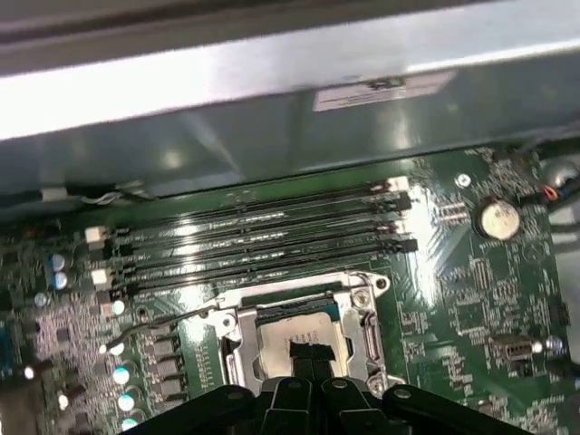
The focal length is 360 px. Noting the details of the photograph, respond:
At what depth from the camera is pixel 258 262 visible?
18.9 cm

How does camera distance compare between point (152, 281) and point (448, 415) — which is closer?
point (448, 415)

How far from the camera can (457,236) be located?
0.193 meters

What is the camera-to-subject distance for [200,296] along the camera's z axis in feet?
0.624

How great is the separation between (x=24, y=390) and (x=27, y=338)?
2.6cm

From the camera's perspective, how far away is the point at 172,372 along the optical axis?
0.184 m

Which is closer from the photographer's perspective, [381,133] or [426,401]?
[426,401]

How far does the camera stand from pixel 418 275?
19.2cm

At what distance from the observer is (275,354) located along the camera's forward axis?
7.21 inches

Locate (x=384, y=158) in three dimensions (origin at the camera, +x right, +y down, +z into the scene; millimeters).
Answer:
(49, -33, 184)

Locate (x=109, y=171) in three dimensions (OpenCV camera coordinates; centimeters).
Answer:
(-6.6, -1.9, 13.2)

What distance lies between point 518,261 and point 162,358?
198 mm

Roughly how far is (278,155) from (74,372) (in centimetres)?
15.9

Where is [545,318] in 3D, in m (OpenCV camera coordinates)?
(0.140, 0.052, 0.194)

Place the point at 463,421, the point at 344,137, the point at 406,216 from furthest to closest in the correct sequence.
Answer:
1. the point at 406,216
2. the point at 344,137
3. the point at 463,421

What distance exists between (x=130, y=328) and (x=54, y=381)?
50mm

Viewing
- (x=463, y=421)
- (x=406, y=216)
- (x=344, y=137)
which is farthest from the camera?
(x=406, y=216)

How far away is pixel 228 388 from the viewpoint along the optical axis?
0.109 metres

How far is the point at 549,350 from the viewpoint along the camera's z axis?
193mm

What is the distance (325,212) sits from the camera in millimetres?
189

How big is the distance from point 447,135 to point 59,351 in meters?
0.219

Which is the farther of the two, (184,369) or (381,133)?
(184,369)

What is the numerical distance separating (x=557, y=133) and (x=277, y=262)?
0.169m
